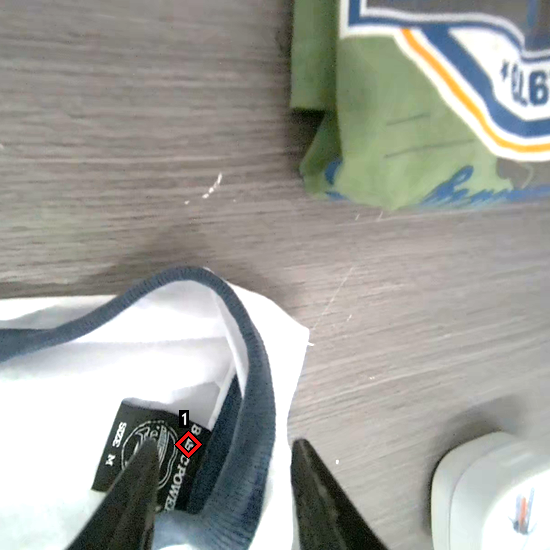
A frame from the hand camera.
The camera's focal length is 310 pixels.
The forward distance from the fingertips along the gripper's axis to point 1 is 2.8 cm.
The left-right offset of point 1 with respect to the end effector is 1.8 cm left.
